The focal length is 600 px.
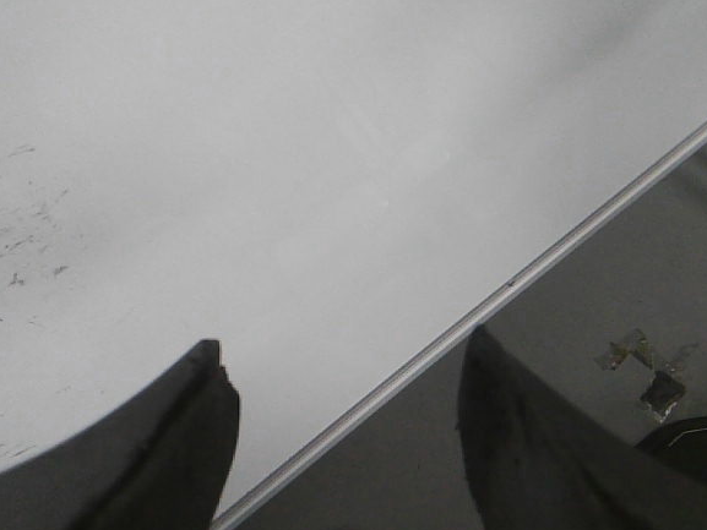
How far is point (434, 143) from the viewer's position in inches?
14.74

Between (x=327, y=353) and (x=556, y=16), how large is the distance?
0.855 ft

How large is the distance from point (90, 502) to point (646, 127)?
0.473 m

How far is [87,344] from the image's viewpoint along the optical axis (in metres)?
0.333

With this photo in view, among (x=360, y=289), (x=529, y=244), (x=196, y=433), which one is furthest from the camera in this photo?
(x=529, y=244)

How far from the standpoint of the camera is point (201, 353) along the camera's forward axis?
108 millimetres

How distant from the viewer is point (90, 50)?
0.272 metres

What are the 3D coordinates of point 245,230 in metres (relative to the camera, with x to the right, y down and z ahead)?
(-0.062, -0.020, 0.345)

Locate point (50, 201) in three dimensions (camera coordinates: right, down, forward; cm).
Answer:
(-14.7, -3.1, 29.3)

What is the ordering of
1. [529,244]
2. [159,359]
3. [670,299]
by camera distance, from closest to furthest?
[159,359], [529,244], [670,299]

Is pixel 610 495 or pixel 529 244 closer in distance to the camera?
pixel 610 495

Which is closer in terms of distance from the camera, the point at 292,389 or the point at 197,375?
the point at 197,375

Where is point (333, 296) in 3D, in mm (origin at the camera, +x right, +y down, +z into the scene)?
(-13, 21, 392)

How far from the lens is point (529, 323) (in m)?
1.177

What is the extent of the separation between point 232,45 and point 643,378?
41.36 inches

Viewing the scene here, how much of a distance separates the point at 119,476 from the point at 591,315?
119.6 cm

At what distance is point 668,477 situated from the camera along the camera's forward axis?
0.075 metres

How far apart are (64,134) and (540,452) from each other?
269mm

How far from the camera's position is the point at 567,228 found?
46.0 cm

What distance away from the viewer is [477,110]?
14.87 inches

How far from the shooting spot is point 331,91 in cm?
33.1

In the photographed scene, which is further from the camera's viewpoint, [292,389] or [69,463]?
[292,389]

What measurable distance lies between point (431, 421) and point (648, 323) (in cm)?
44.6
